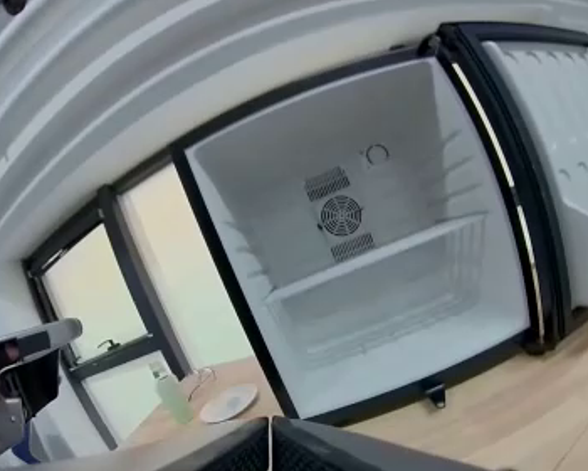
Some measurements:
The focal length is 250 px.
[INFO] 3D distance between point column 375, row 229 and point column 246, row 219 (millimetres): 259
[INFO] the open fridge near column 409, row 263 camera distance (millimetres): 508
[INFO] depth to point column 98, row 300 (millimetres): 1213
